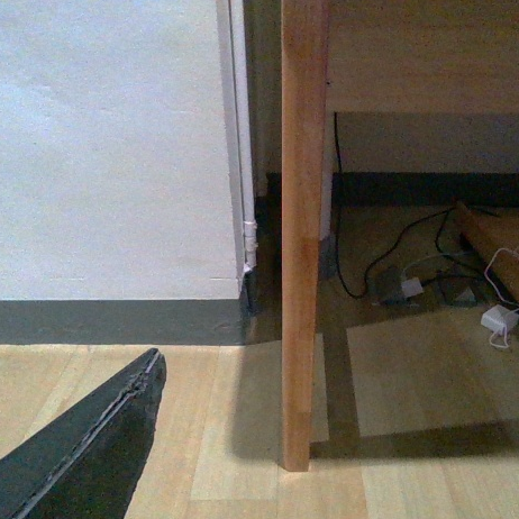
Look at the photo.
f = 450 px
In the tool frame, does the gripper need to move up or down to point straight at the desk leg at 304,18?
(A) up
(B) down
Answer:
A
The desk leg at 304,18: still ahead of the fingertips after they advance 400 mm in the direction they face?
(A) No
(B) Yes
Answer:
A
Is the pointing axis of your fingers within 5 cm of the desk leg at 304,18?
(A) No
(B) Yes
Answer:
A
